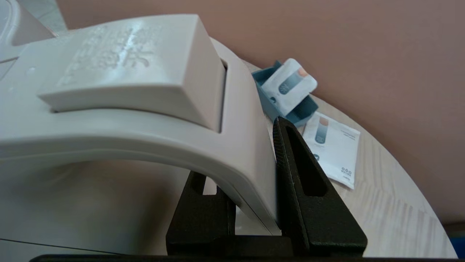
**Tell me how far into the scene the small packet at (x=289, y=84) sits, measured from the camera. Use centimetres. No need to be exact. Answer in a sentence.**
It's roughly 38 centimetres from the lens.

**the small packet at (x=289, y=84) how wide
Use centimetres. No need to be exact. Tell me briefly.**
7 centimetres

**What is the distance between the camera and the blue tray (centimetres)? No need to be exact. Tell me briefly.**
Roughly 40 centimetres from the viewpoint.

